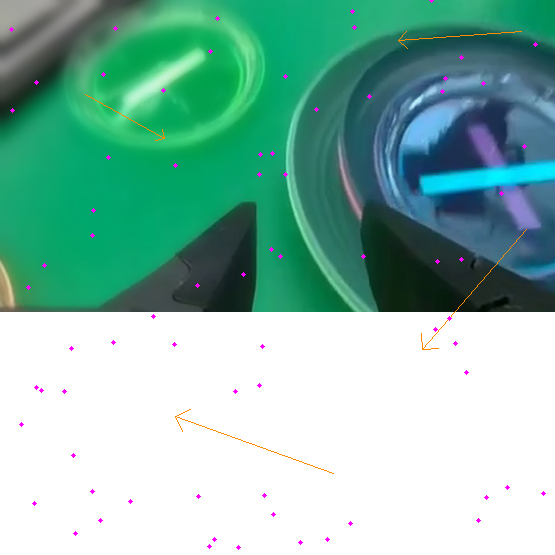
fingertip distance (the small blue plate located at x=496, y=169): 20.7 cm
